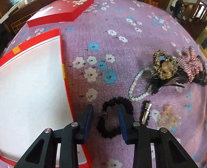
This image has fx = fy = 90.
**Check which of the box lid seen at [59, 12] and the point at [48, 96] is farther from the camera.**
box lid seen at [59, 12]

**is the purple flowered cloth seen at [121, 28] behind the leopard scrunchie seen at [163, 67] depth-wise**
yes

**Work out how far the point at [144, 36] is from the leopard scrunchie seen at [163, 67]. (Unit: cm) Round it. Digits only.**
15

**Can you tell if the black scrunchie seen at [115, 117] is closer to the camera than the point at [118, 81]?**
yes

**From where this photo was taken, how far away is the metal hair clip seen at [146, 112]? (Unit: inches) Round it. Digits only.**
5

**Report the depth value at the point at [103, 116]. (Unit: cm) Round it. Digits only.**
12

